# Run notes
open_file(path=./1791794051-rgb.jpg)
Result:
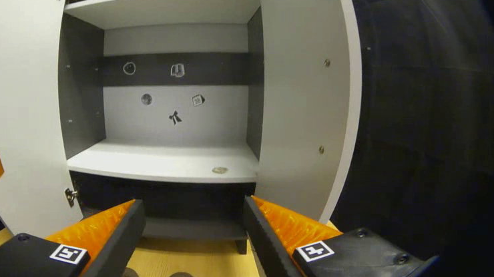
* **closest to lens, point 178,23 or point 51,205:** point 51,205
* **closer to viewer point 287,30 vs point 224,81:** point 287,30
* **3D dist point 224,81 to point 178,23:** 10.6 in
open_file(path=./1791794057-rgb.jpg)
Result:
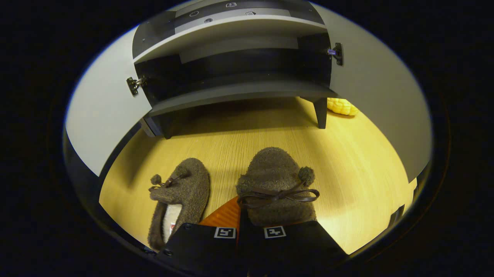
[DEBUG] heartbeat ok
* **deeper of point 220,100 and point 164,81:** point 164,81
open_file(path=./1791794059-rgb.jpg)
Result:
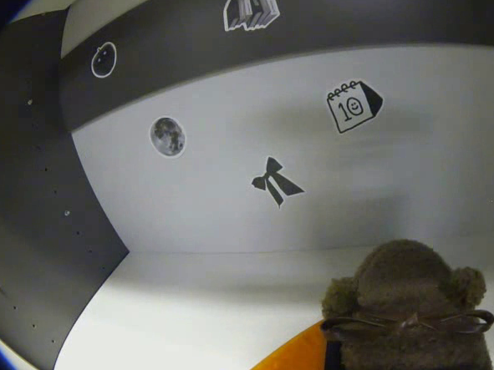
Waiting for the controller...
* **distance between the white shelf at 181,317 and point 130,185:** 6.8 in
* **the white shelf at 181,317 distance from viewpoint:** 9.0 in
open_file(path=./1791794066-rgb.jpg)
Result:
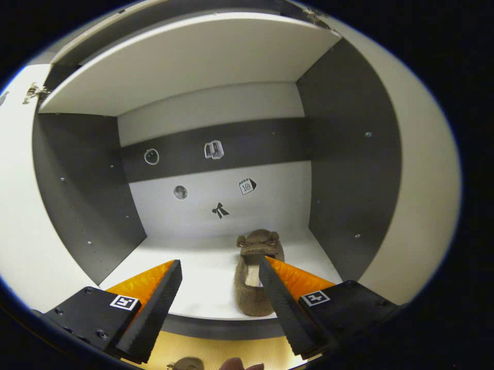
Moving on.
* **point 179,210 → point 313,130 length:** 16.4 in
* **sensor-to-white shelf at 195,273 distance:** 11.5 in
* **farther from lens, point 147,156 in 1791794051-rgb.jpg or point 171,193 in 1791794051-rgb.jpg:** point 171,193 in 1791794051-rgb.jpg
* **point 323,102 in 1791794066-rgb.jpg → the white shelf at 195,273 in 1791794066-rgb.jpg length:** 18.3 in
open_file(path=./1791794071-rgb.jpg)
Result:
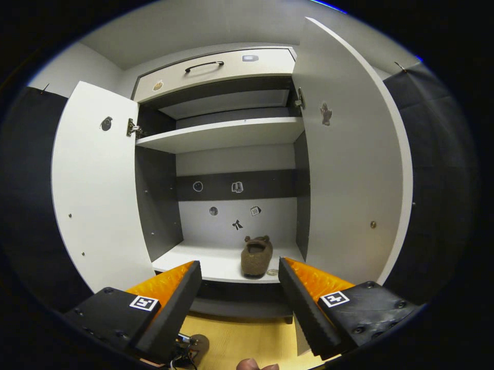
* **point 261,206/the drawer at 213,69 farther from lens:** point 261,206
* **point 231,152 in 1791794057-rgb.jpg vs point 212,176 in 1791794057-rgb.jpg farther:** point 231,152 in 1791794057-rgb.jpg
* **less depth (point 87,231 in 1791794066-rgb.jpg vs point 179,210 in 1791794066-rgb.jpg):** point 87,231 in 1791794066-rgb.jpg
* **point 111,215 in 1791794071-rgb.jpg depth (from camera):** 11.4 in
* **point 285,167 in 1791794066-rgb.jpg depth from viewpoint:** 15.9 in
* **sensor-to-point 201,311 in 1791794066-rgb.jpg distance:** 7.5 in
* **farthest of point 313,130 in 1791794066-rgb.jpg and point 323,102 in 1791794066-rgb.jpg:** point 313,130 in 1791794066-rgb.jpg
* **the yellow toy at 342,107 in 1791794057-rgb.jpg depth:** 11.4 in
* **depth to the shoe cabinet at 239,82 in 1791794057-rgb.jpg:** 11.6 in
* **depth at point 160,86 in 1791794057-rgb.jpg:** 11.7 in
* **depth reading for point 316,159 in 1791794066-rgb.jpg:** 14.1 in
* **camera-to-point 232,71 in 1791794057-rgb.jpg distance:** 17.1 in
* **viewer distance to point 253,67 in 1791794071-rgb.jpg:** 13.3 in
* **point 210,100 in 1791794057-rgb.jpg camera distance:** 9.2 in
